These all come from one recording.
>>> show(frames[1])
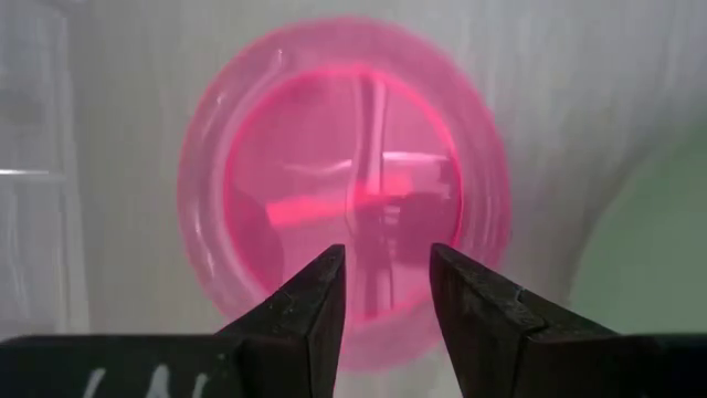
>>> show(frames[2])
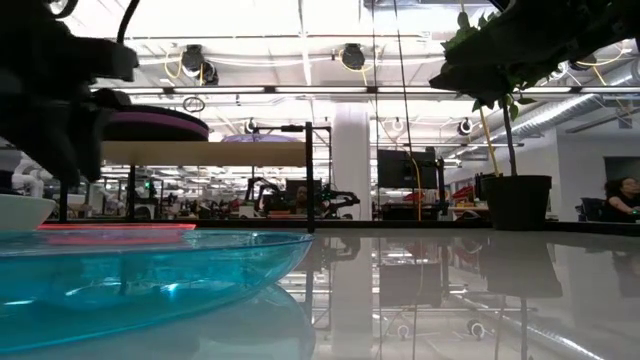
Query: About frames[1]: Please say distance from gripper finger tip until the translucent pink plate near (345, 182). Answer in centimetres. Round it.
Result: 7 centimeters
